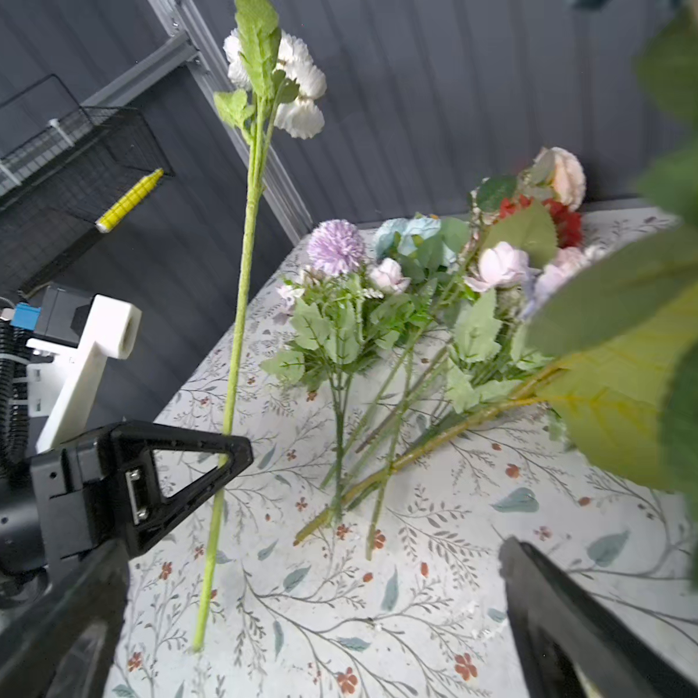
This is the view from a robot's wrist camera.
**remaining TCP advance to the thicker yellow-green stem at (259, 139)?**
27 centimetres

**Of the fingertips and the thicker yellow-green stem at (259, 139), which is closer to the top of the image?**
the thicker yellow-green stem at (259, 139)

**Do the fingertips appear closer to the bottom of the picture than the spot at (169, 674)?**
no

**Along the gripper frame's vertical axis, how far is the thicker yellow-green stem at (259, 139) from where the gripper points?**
8 centimetres up

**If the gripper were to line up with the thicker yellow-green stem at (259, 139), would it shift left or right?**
left

